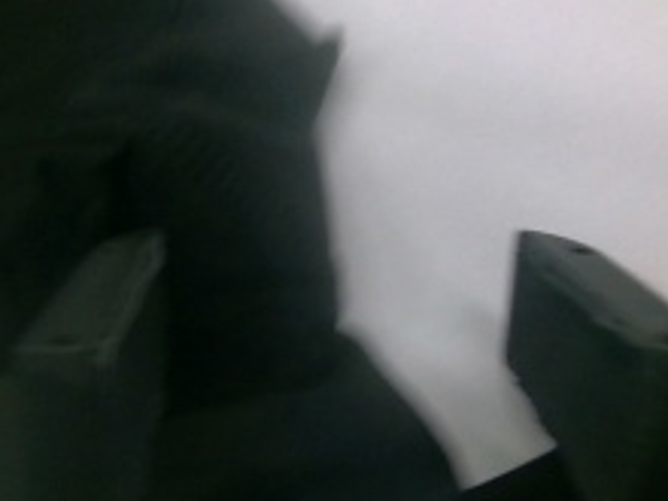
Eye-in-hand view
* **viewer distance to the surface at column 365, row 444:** 9.9 cm
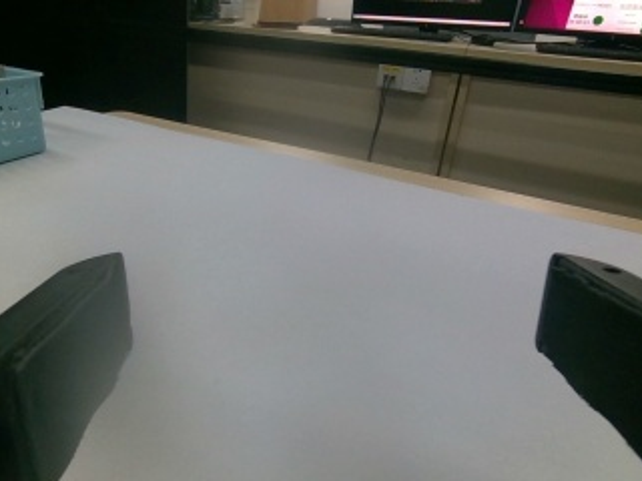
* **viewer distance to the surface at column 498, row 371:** 23.8 cm
